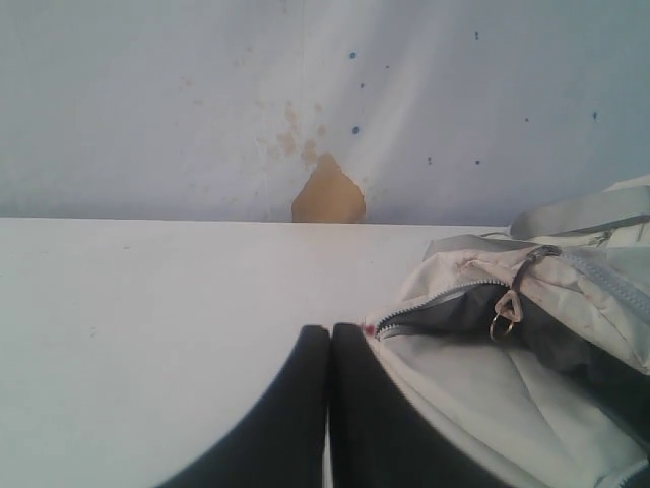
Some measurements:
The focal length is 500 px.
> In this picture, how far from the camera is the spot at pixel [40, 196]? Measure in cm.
79
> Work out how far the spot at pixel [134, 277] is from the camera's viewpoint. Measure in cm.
59
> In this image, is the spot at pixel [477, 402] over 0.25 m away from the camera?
Yes.
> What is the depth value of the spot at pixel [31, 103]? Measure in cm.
72
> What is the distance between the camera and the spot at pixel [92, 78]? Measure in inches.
28
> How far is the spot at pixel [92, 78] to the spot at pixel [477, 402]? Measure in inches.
25
